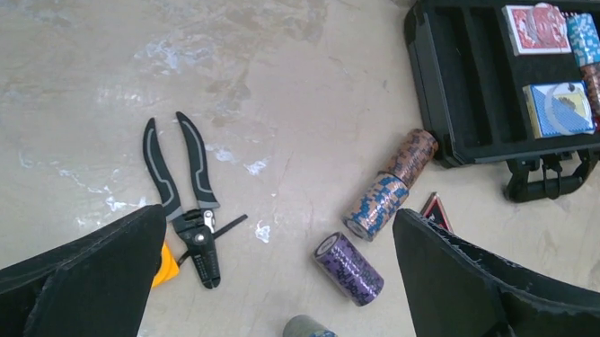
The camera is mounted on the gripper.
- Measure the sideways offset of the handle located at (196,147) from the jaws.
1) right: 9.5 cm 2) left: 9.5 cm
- 2) left: 9.5 cm
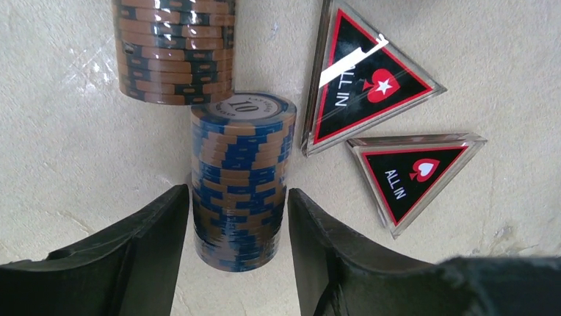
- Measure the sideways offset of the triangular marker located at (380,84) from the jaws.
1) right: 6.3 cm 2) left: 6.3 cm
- 1) right: 6.3 cm
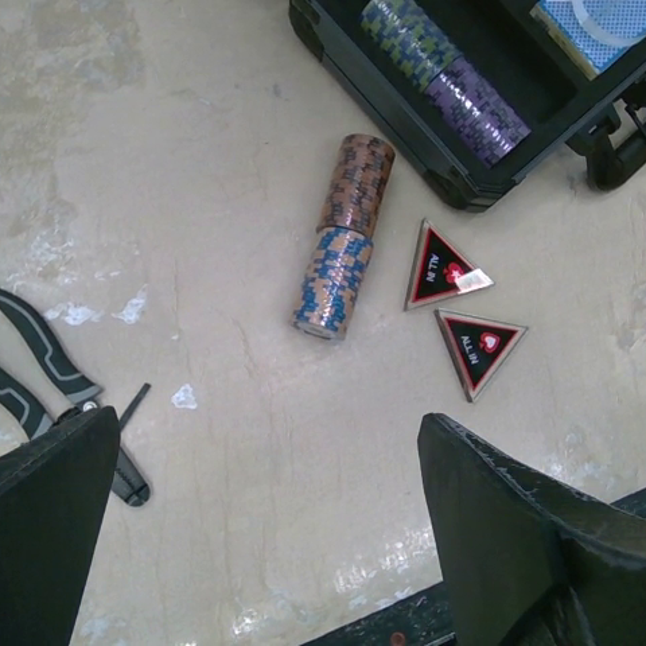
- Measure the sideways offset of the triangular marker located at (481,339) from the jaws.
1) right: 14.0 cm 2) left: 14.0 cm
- 1) right: 14.0 cm
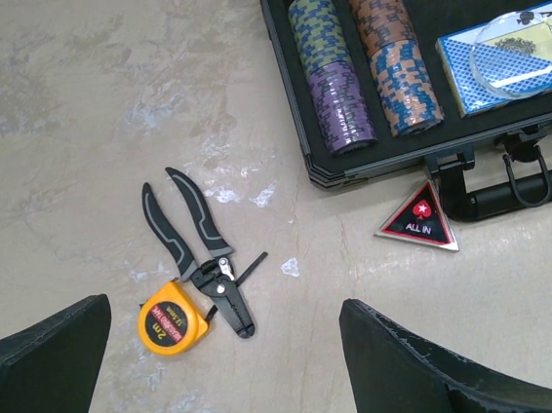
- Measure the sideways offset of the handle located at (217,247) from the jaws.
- Left: 1.8 cm.
